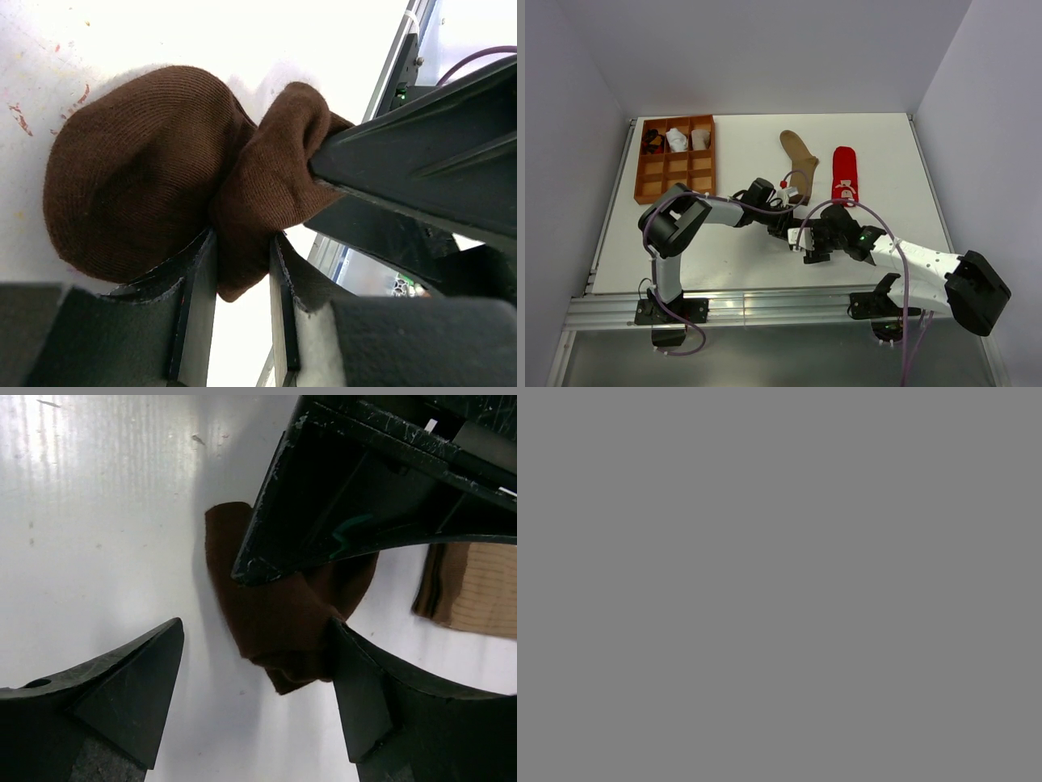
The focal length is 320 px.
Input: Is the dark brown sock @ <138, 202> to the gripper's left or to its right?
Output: left
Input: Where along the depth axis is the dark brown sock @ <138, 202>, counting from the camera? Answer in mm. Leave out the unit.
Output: 118
